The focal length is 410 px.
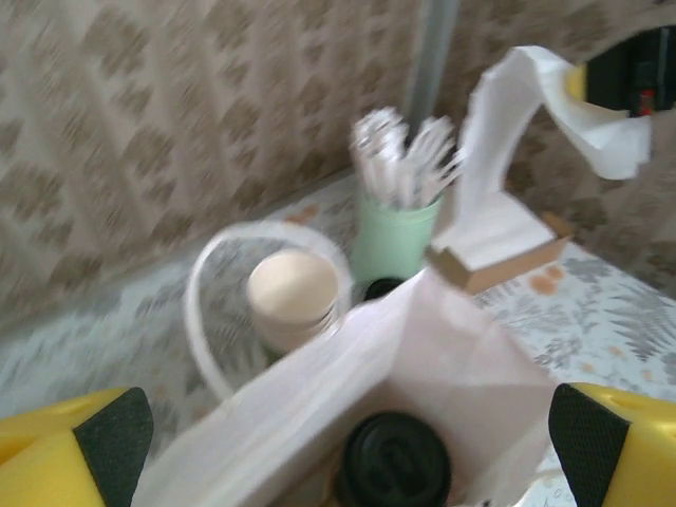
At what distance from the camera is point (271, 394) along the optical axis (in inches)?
9.29

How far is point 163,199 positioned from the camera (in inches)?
23.39

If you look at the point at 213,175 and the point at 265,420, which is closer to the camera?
the point at 265,420

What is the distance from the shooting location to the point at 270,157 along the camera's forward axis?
2.282ft

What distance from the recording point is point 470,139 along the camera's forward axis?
1.546 feet

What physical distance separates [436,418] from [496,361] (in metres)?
0.113

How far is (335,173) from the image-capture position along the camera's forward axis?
832 millimetres

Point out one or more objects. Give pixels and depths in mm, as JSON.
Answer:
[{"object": "napkin", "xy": [549, 95], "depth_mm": 401}, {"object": "takeout coffee", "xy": [393, 459], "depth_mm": 320}]

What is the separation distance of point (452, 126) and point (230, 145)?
18.99 inches

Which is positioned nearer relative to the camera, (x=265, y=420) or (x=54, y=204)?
(x=265, y=420)

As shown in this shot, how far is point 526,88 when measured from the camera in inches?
16.98

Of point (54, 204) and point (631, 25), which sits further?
point (631, 25)

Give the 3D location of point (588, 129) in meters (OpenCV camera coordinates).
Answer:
(0.235, -0.119, 0.388)

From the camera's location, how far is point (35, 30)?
0.392 meters

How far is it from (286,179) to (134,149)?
0.928 ft

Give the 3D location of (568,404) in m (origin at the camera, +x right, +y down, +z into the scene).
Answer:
(0.048, 0.032, 0.087)

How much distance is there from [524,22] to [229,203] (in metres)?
0.572

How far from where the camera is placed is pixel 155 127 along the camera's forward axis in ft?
1.731
